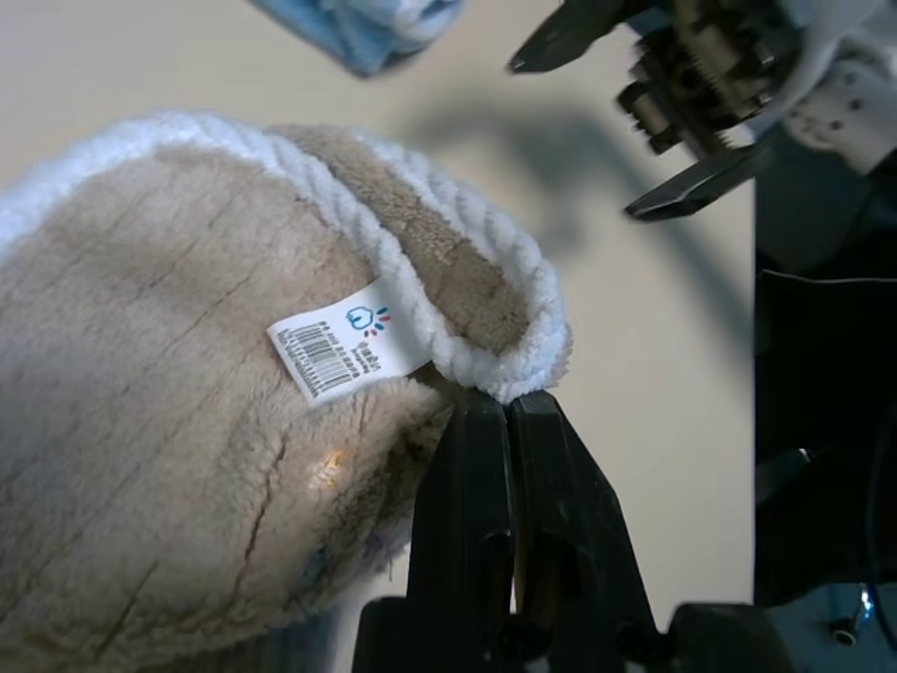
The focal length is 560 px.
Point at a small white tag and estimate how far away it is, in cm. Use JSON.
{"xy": [334, 344], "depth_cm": 13.3}
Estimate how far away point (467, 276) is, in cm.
13.3
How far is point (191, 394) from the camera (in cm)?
12.5
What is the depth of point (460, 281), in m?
0.133
